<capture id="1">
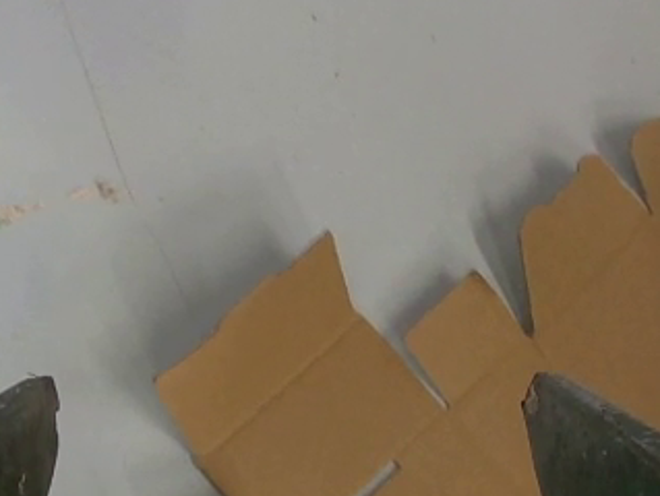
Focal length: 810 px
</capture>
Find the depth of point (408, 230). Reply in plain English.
The distance between the lens and point (408, 230) is 13.8 inches.
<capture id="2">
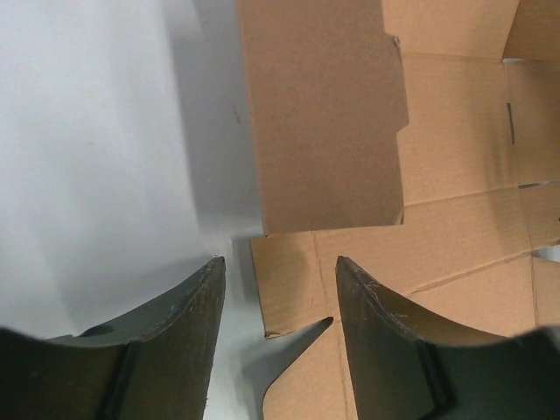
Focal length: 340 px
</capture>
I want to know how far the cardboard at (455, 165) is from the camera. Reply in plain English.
Relative to the camera, the cardboard at (455, 165) sits at a depth of 8.4 inches.
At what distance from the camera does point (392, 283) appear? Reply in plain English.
From the lens, point (392, 283) is about 7.4 inches away.
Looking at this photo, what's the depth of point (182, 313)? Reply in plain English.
The photo places point (182, 313) at a depth of 3.5 inches.
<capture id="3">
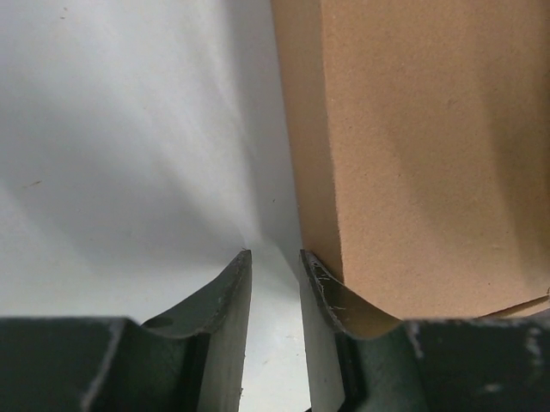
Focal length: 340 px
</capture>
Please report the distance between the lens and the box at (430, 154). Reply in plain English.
The estimated depth of the box at (430, 154) from the camera is 6.5 inches.
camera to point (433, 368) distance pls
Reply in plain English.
The z-distance from the camera to point (433, 368) is 1.3 inches.
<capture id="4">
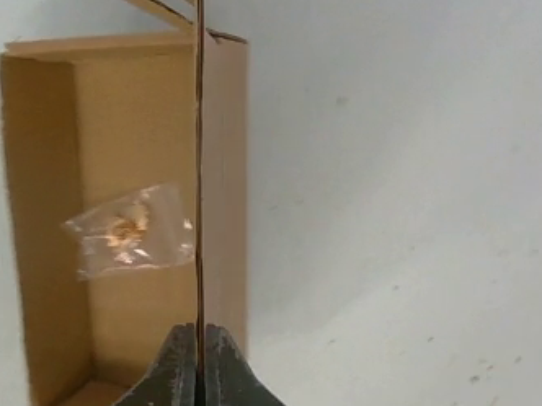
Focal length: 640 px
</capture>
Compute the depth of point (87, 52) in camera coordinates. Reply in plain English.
In camera coordinates, point (87, 52) has a depth of 12.1 inches.
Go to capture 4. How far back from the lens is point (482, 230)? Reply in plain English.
Measured from the camera, point (482, 230) is 15.9 inches away.
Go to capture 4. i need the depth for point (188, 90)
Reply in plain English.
Along the camera's viewing axis, point (188, 90) is 12.9 inches out.
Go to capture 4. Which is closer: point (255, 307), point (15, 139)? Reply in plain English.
Between point (255, 307) and point (15, 139), the one that comes first in depth is point (15, 139).
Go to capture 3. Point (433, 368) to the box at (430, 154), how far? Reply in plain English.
As the crow flies, point (433, 368) to the box at (430, 154) is 6.0 inches.
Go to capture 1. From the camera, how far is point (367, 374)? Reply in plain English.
Point (367, 374) appears at a camera distance of 12.8 inches.
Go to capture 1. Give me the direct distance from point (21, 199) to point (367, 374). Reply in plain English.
Straight-line distance, point (21, 199) to point (367, 374): 6.0 inches.
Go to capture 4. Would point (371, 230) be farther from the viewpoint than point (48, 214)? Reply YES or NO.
YES.
